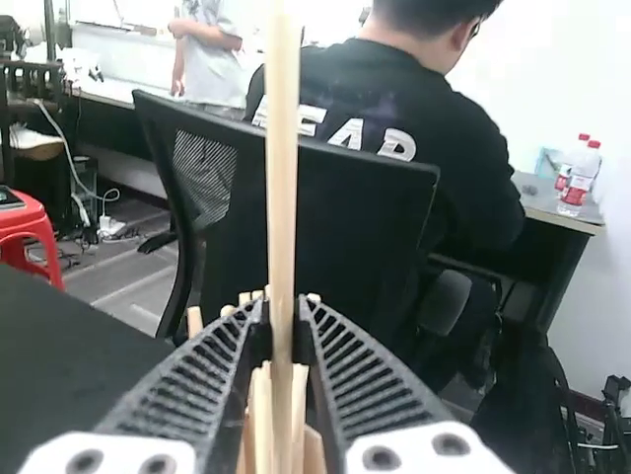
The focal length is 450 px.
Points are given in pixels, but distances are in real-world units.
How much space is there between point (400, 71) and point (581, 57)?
0.871 m

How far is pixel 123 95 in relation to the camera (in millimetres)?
1368

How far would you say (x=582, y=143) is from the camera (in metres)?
1.171

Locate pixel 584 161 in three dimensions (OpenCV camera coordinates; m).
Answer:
(0.669, -0.168, 1.100)

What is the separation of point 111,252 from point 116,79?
0.677m

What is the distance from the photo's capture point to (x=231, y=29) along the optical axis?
1.385m

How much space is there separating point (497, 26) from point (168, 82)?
1065 mm

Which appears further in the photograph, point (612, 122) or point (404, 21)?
point (612, 122)

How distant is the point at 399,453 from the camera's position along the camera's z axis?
75 mm

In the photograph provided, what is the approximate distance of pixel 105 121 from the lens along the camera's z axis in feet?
4.658

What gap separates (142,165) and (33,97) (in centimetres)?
35.3

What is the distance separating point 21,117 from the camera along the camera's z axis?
1.189m

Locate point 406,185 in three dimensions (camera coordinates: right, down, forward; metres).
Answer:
(0.107, -0.050, 0.498)

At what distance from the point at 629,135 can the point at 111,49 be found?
1638 mm

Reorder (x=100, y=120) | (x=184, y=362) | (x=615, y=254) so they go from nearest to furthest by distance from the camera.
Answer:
(x=184, y=362), (x=615, y=254), (x=100, y=120)

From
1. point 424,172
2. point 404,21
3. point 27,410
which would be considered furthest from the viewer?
point 404,21

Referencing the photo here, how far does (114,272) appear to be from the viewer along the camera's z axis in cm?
121.7

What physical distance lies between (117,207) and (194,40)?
1.988 feet

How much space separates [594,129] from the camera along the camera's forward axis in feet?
3.948

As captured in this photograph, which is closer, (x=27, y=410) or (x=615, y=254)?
(x=27, y=410)

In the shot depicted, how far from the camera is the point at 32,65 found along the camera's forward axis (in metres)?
1.197

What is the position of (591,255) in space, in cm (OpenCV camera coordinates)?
(74.9, 6.6, 120.1)

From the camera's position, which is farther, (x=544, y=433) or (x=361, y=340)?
(x=544, y=433)
